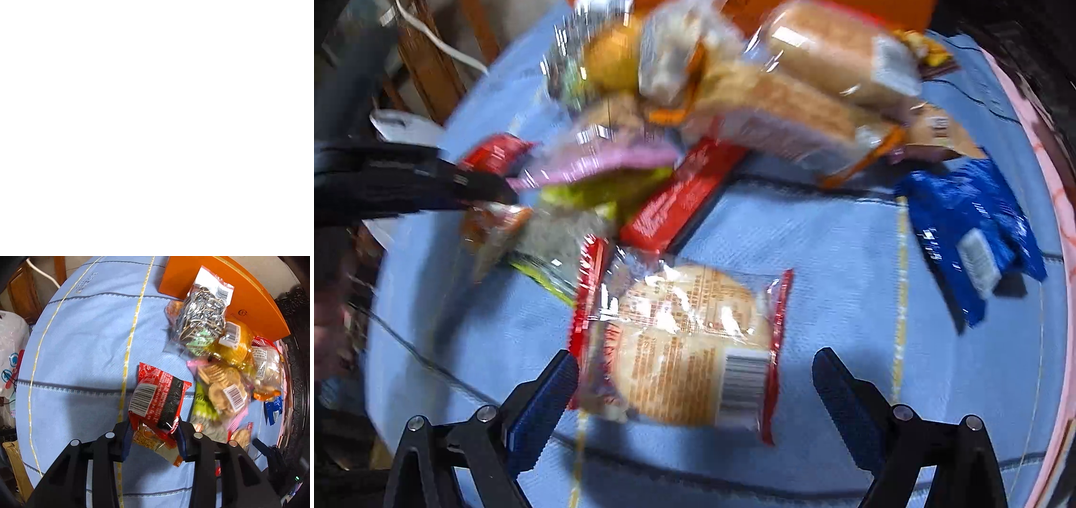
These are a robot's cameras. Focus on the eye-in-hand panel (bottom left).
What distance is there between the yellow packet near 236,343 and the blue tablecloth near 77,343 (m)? Close to 0.209m.
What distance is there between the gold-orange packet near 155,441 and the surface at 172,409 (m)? Close to 0.036m.
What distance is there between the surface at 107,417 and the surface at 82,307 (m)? Close to 0.182m.
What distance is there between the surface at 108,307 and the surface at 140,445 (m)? Close to 0.214m.
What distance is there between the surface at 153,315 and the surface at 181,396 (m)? Close to 0.138m.
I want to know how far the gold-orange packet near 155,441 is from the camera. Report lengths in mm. Estimated at 101mm.
